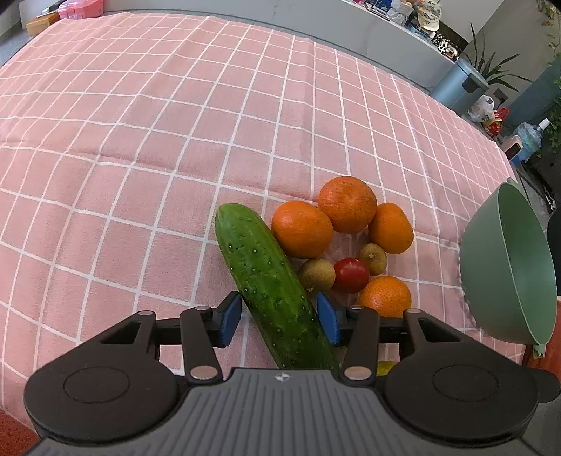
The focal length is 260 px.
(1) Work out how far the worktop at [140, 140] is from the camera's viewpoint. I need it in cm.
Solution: Close to 20.1 cm.
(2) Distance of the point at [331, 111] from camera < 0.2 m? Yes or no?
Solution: no
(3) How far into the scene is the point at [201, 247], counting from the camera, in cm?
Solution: Around 18.3 cm.
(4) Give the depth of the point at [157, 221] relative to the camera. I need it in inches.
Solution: The depth is 7.1 in.
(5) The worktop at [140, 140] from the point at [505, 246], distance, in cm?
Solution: That's roughly 34.0 cm.
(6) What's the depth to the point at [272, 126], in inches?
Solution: I'd say 9.8 in.
